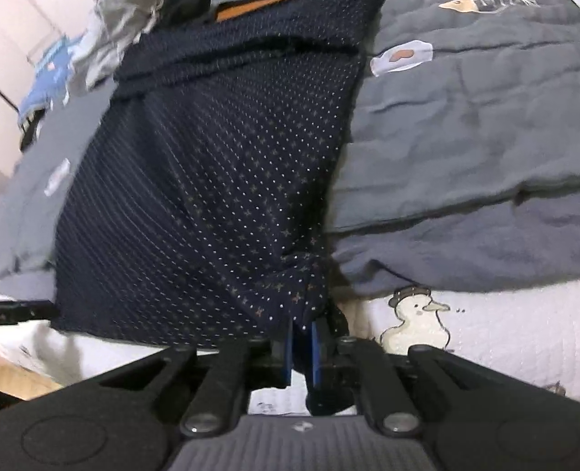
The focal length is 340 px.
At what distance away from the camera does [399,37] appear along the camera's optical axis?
11.86 inches

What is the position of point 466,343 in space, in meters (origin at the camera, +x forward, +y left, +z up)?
(0.180, -0.108, -0.066)

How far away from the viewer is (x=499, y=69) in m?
0.230

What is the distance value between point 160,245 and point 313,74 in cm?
21.0

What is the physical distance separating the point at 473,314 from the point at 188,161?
0.269 metres

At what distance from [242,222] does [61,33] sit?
2.779m

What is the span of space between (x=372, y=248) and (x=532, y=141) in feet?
0.489

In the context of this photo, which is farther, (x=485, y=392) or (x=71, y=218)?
(x=71, y=218)

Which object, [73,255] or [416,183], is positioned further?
[73,255]

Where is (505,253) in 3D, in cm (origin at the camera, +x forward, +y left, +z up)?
(18.5, -13.8, -1.1)

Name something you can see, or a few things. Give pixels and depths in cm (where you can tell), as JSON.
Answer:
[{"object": "orange-brown label", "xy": [254, 8]}, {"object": "white sheet", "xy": [511, 348], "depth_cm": 16.6}, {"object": "cartoon duck", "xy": [417, 318], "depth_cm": 20.1}]

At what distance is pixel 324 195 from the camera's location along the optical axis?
249mm

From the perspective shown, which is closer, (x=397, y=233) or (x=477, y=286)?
(x=477, y=286)

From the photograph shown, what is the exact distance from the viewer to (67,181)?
44.9cm

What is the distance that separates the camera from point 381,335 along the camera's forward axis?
0.671 ft

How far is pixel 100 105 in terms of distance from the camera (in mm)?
559

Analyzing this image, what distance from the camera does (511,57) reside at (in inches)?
9.05

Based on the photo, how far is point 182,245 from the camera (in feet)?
0.874
